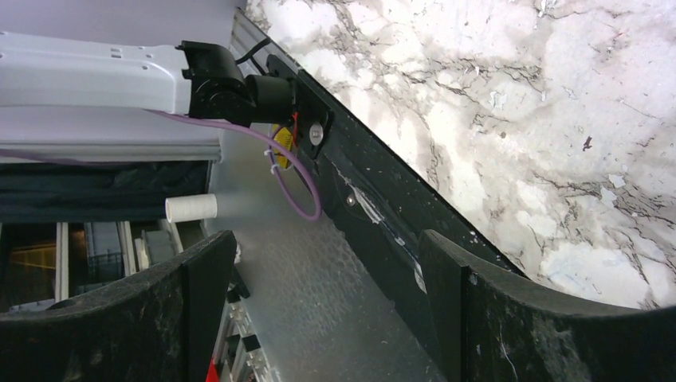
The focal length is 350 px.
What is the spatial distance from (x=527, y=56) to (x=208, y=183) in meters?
0.80

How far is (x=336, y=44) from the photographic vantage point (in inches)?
15.74

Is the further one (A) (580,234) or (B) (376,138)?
(B) (376,138)

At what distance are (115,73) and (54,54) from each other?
1.82 inches

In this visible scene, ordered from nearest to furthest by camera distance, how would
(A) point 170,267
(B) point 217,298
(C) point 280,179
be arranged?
(A) point 170,267
(B) point 217,298
(C) point 280,179

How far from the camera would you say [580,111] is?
205 millimetres

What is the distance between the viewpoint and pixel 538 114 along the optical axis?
0.23 m

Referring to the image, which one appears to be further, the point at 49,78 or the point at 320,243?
the point at 320,243

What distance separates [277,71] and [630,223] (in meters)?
0.46

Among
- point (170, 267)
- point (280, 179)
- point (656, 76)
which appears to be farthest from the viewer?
point (280, 179)

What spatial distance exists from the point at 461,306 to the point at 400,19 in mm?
290

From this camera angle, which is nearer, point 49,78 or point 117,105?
point 49,78

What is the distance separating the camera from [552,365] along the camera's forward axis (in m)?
0.06

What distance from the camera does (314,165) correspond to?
0.45 metres

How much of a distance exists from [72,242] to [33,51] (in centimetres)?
231.4

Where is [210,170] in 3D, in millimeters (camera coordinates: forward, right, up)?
(850, -320, 56)

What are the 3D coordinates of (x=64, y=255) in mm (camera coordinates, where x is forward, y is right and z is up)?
(1985, -1606, -359)

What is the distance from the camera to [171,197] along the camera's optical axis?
0.84 meters

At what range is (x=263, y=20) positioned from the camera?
0.56 meters

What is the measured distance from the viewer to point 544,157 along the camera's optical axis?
224mm

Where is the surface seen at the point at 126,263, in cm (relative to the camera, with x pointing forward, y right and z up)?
(210.5, -131.6, -43.4)

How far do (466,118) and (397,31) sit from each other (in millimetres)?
116

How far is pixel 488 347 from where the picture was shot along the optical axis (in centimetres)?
8.4
